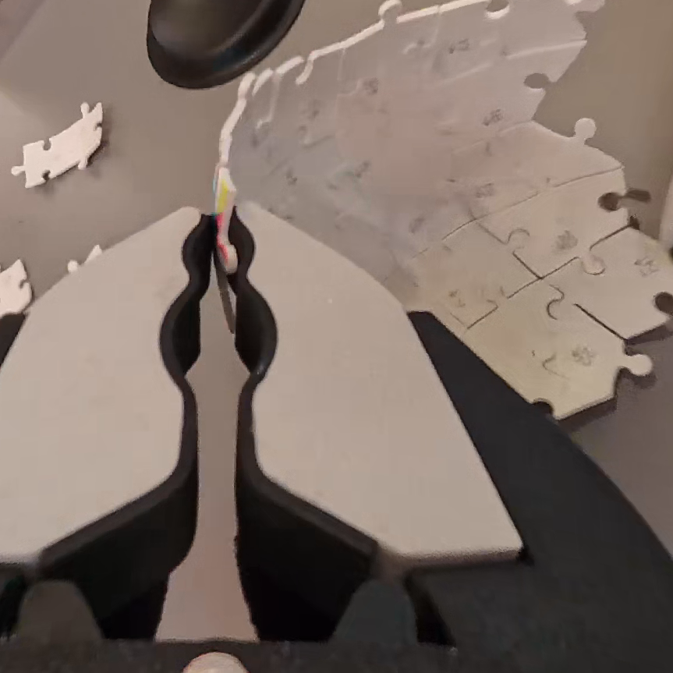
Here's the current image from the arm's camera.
As the crow flies, the partly built puzzle shell near 433,158 to the black round stand near 226,5 is 0.145 m.
Relative to the camera, the black round stand near 226,5 sits at a depth of 0.264 m.
Going straight from the spot at pixel 582,163 to the spot at pixel 183,522 covers 0.160 m.
Between the spot at pixel 36,526 and the spot at pixel 349,472, the distance is 0.034 m.
The camera's distance to the spot at pixel 36,526 comes out to 0.064 m.
The distance separating the spot at pixel 552,100 and the spot at pixel 667,467 is roughly 0.116 m.
